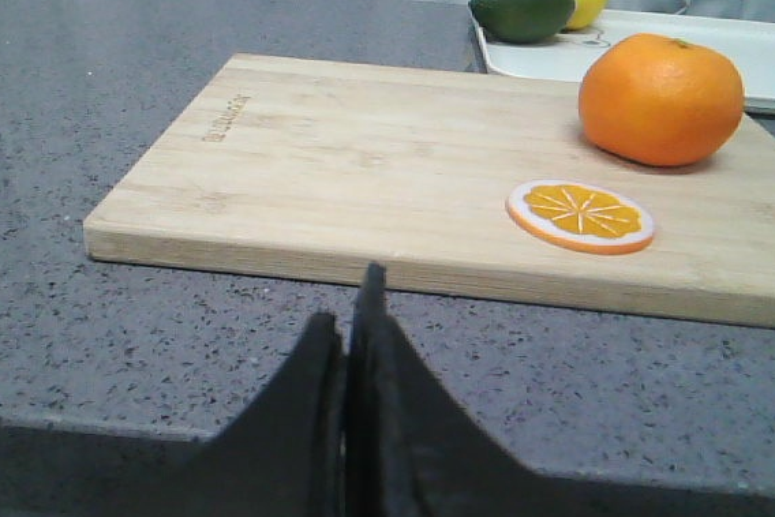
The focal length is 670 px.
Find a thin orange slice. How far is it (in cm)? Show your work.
Pixel: (577, 216)
Endpoints: (507, 200), (654, 233)
Size in the image = sqrt((654 - 507)**2 + (233 - 200)**2) = 151 px
True size ~ 5.8 cm
Depth = focal length * true size / size in the image = 670 * 5.8 / 151 = 25.7 cm
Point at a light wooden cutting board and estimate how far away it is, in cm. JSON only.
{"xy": [300, 168], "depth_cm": 30.6}
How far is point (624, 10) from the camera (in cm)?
74.8
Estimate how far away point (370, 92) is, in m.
0.41
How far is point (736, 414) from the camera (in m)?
0.21
